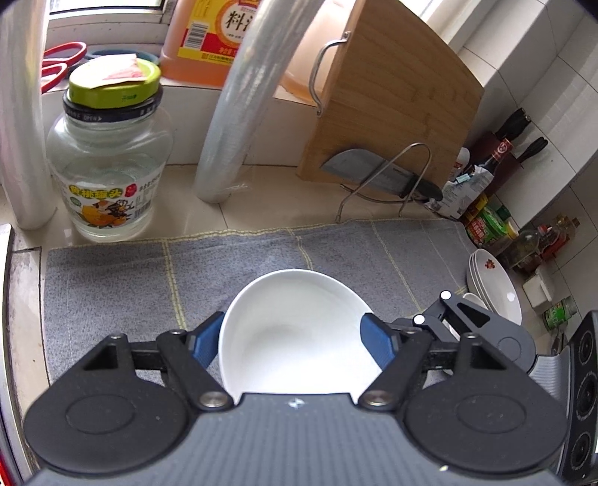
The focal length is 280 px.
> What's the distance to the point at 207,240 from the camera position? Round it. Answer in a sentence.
The depth is 27 cm.
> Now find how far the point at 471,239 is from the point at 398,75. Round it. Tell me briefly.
About 49 cm, straight-line.
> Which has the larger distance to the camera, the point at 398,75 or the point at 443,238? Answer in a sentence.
It would be the point at 443,238.
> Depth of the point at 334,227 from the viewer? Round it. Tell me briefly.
About 37 cm.
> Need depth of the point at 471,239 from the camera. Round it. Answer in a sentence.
It's 61 cm away.
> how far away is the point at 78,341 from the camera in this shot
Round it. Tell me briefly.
Somewhere near 16 cm.
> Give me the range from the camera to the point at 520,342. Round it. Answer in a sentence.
The depth is 12 cm.
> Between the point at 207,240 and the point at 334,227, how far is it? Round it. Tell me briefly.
Roughly 17 cm.
